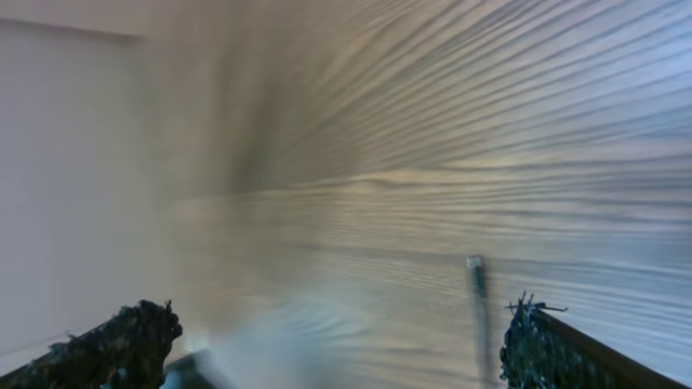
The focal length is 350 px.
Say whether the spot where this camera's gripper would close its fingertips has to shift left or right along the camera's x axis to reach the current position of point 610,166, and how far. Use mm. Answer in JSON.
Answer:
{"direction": "right", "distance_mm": 151}

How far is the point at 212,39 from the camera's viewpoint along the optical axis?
0.508 metres

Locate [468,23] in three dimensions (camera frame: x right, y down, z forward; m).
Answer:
(0.086, -0.117, 0.240)

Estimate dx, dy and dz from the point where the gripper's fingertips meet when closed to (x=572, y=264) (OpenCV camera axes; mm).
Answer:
(144, 10, 123)

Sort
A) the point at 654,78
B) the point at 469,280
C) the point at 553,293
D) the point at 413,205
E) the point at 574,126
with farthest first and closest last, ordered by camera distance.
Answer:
the point at 413,205 → the point at 469,280 → the point at 553,293 → the point at 574,126 → the point at 654,78

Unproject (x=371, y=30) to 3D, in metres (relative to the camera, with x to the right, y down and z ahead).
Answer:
(0.024, -0.139, 0.300)

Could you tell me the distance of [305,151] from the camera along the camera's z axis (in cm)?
39.3

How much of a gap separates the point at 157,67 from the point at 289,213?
482 mm

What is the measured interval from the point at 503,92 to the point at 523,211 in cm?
8.0

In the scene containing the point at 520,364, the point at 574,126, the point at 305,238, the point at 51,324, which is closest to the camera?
the point at 520,364

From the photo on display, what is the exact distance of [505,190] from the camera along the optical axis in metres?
0.241

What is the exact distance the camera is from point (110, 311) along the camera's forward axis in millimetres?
768

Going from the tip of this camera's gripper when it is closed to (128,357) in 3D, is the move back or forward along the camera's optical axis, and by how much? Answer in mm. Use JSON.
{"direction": "back", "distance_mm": 19}

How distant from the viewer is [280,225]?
45.8 cm

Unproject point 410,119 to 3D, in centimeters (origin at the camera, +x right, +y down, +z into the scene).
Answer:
(5.5, -6.0, 28.7)

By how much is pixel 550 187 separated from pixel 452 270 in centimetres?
10.0

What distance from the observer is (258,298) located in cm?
54.0

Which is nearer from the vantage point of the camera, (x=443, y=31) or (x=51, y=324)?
(x=443, y=31)

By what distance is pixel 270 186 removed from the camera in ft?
1.506

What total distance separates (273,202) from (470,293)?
0.276 meters

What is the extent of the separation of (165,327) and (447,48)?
247mm

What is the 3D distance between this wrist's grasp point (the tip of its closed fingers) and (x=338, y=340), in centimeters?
34.5

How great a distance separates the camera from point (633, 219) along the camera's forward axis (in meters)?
0.193

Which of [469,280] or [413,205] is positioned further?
[413,205]

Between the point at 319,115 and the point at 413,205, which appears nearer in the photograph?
the point at 413,205

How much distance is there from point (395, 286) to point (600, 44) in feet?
0.782

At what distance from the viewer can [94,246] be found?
755 mm
